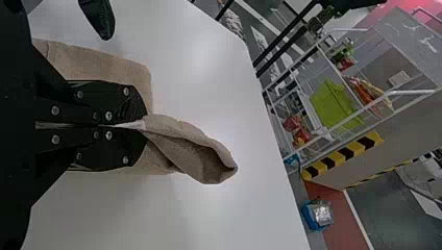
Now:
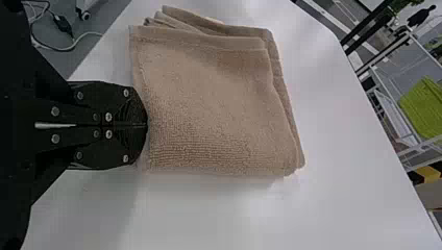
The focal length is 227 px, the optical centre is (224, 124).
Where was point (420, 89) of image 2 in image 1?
[323, 88]
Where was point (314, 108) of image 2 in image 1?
[202, 101]
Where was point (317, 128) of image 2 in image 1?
[200, 116]
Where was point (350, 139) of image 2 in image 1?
[232, 124]
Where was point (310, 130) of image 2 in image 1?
[192, 117]
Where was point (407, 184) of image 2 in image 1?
[276, 157]
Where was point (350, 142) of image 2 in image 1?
[231, 126]
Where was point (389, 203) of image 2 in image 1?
[253, 168]
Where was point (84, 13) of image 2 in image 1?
out of view
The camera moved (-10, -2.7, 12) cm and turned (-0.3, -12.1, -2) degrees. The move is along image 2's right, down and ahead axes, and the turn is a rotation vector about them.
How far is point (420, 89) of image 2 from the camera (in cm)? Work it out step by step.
In image 1: (323, 88)
Lens distortion: small
Corrected for the turn = (323, 88) rotated by (0.3, 12.1, 2) degrees = (388, 87)
Shift in x = 388 - 420 = -32 px
Pixels from centre = 388 - 224 = 164 px
Depth = (focal length · move right - pixels from centre · move ahead) / shift = (227 · (-10) - 164 · 12) / (-32) = (-2270 - 1968) / (-32) = -4238 / (-32) = 132.4 cm
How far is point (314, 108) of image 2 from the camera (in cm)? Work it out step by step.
In image 1: (202, 101)
Lens distortion: small
Corrected for the turn = (202, 101) rotated by (0.3, 12.1, 2) degrees = (251, 100)
Shift in x = 251 - 314 = -63 px
Pixels from centre = 251 - 224 = 27 px
Depth = (focal length · move right - pixels from centre · move ahead) / shift = (227 · (-10) - 27 · 12) / (-63) = (-2270 - 324) / (-63) = -2594 / (-63) = 41.2 cm
